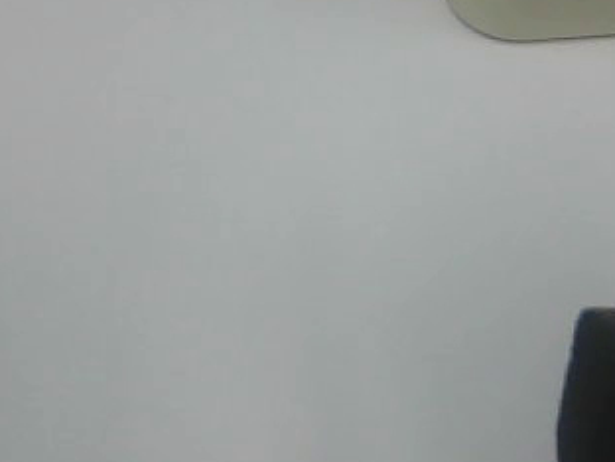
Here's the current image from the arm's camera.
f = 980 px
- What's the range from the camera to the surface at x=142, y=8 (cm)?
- 45 cm
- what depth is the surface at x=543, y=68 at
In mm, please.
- 451 mm
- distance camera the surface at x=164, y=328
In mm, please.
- 371 mm
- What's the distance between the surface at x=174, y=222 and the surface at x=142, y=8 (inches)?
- 5 in
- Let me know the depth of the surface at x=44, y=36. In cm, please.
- 43 cm
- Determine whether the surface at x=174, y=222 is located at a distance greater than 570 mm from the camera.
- nope
